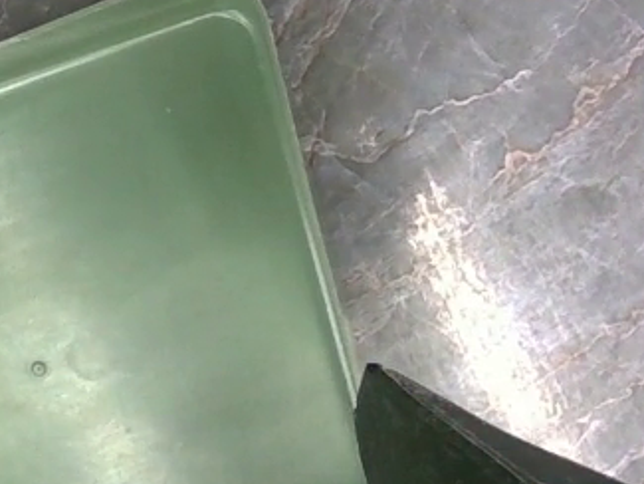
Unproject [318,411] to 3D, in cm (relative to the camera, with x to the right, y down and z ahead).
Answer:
(-0.2, 5.1, 26.0)

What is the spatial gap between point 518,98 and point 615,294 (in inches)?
2.38

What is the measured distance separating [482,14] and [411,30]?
0.060ft

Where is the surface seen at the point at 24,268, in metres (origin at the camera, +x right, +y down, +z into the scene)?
(-0.091, 0.008, 0.250)

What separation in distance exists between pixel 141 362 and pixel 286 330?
45 mm

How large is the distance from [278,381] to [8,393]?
86mm

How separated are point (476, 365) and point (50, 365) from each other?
12.7 centimetres

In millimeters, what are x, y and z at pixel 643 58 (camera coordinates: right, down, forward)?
(79, -46, 245)

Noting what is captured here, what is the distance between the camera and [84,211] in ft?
0.811

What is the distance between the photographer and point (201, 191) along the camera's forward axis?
0.810ft

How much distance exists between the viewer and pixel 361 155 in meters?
0.248

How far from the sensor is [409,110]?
246 millimetres

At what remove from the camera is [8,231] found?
0.248 metres

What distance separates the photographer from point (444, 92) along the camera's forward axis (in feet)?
0.804

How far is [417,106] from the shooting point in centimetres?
24.6

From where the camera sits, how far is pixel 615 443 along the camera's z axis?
0.869 ft

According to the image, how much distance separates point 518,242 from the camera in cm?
25.3

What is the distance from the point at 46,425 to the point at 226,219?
0.293 feet
